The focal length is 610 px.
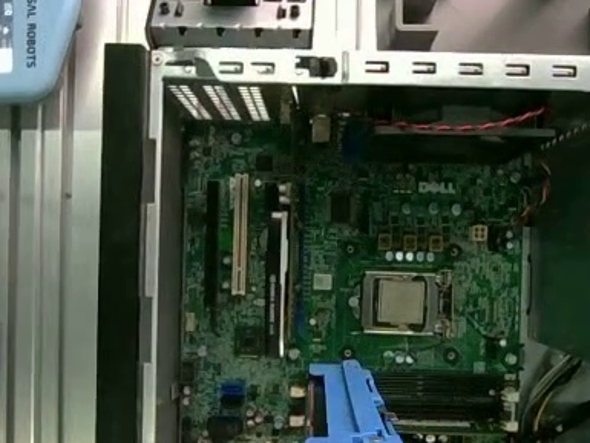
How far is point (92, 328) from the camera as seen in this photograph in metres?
0.458

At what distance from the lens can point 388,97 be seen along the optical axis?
298 millimetres

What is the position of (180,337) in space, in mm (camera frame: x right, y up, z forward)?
(-82, -84, 436)

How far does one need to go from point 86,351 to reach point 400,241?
0.249 metres

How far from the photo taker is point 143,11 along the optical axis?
18.56 inches

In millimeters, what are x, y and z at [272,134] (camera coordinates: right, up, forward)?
(-16, 62, 443)

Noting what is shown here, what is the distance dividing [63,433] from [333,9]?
37.9 cm

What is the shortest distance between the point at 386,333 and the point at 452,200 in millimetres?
107

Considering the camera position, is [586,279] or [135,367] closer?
[135,367]

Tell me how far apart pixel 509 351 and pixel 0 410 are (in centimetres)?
38.2

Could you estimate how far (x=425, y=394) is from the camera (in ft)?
1.381

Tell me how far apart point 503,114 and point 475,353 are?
0.196 metres

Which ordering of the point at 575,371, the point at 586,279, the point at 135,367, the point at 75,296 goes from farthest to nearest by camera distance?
the point at 75,296 → the point at 575,371 → the point at 586,279 → the point at 135,367

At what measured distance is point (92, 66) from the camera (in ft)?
1.542

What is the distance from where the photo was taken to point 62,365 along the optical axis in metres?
0.457

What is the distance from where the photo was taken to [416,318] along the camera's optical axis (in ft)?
1.390

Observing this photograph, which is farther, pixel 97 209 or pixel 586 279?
pixel 97 209

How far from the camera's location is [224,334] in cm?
43.4

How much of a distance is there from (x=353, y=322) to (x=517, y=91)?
0.682 feet

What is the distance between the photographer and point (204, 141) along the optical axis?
0.445m

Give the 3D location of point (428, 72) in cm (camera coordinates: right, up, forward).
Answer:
(6.2, 6.9, 28.5)

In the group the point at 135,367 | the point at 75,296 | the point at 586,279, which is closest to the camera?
the point at 135,367

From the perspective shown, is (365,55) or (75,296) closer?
(365,55)
